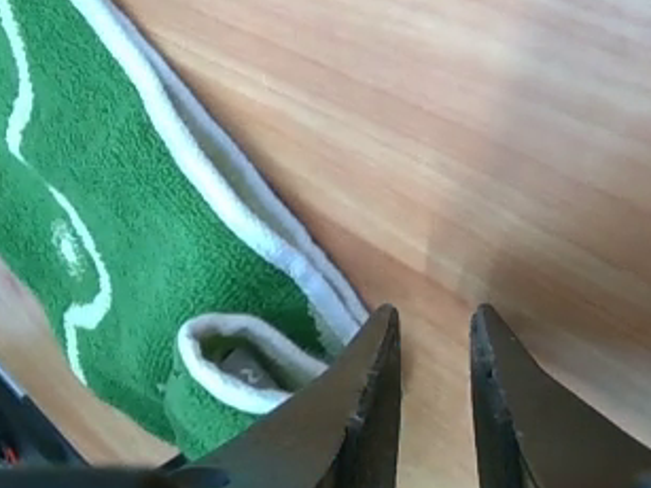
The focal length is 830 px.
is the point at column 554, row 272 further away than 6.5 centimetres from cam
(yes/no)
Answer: yes
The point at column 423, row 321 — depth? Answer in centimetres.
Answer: 16.6 centimetres
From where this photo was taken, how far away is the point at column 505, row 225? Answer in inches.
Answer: 5.3 inches
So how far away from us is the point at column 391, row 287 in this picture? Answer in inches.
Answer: 6.7 inches
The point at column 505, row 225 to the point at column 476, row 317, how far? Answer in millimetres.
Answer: 16 millimetres
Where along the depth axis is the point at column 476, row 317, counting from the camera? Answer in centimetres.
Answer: 13.7 centimetres
